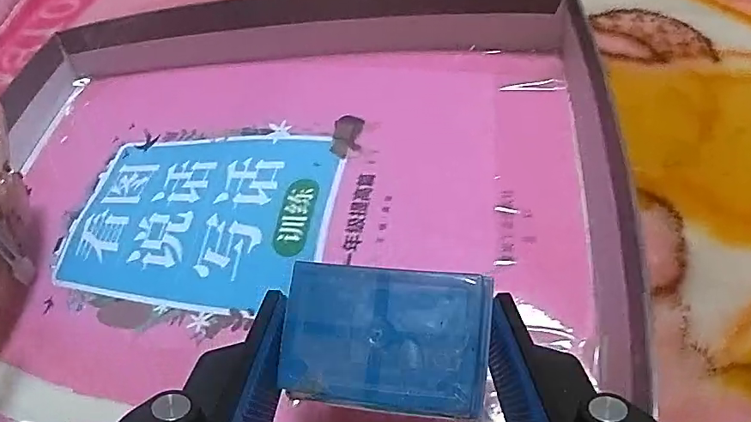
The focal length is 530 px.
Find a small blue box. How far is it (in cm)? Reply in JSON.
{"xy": [380, 339], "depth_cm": 10.0}
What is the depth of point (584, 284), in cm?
16.3
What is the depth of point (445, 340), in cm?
9.8
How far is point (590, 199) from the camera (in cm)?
18.1
